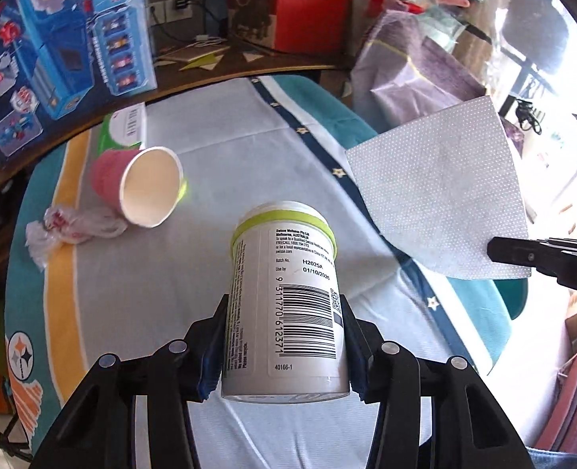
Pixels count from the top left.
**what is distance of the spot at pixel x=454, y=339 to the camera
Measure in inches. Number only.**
7.2

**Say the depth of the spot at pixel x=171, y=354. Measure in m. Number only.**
0.068

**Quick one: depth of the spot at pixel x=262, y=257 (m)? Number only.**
0.096

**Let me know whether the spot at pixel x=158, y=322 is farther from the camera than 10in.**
No

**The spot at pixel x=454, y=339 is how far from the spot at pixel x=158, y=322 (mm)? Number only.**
273

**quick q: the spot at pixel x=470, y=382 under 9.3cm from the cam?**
Yes

